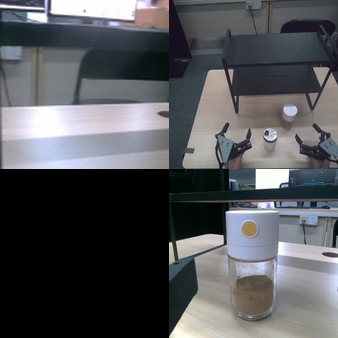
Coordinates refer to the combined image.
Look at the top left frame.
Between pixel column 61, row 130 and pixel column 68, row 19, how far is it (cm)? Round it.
167 cm.
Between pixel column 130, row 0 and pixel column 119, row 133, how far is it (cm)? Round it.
180 cm.
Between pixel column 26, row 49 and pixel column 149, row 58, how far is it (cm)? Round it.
81 cm.
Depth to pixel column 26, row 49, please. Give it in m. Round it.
1.70 m.
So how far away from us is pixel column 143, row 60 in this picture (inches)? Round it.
45 in.
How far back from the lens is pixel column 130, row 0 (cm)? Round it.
211 cm.
